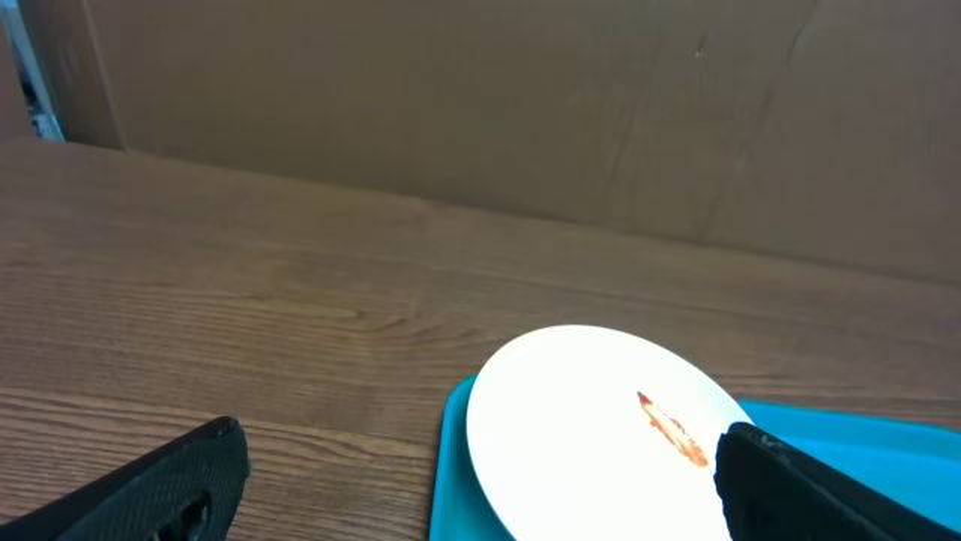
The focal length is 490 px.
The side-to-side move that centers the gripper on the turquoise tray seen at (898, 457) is 30.1 centimetres to the right.
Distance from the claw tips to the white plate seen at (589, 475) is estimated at 22.3 centimetres.
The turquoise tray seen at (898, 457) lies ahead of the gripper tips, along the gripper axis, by 18.4 centimetres.
